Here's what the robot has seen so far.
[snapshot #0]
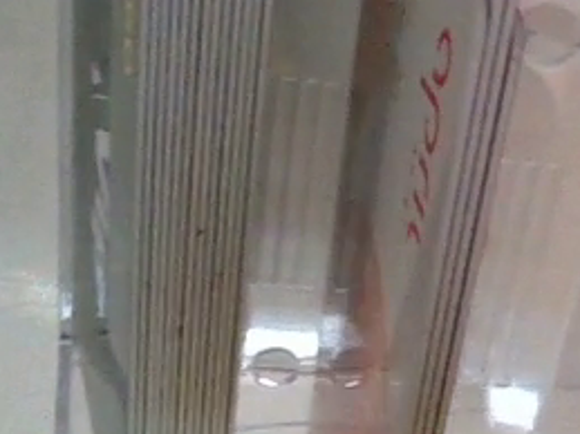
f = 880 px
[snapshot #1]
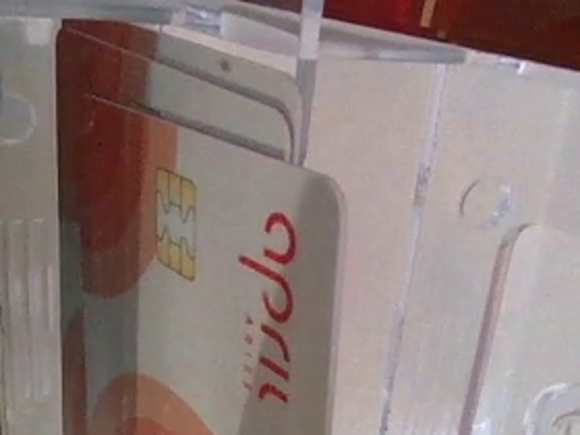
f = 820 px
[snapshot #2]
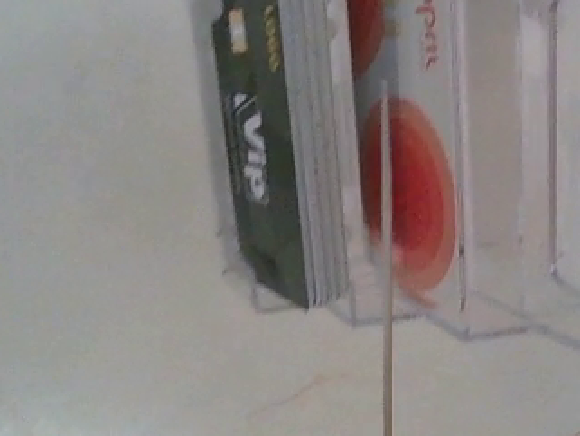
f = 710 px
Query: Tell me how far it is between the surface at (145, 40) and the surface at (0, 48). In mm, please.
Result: 40
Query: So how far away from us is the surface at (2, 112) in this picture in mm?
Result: 222
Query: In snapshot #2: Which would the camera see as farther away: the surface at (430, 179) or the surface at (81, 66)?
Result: surface at (81, 66)
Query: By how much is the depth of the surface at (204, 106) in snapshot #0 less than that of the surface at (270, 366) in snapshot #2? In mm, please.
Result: 168
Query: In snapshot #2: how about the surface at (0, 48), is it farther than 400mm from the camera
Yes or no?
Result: no
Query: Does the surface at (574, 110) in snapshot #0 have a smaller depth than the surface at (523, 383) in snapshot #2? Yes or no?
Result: yes
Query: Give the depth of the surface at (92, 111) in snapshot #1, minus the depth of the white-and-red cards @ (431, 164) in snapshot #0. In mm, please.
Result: 23
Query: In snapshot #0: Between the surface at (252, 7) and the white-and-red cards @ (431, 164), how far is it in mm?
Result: 22
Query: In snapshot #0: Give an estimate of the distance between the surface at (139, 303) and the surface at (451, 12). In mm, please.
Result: 43
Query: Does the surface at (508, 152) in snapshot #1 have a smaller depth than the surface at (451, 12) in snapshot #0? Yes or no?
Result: no
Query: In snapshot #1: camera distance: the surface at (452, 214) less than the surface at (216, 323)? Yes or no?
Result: no
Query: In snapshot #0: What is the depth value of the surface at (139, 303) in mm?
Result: 94
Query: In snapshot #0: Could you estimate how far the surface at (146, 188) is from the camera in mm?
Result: 88
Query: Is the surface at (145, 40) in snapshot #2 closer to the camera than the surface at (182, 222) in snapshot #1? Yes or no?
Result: no
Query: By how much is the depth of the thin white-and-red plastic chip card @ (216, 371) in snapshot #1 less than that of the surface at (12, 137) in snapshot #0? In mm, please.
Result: 62
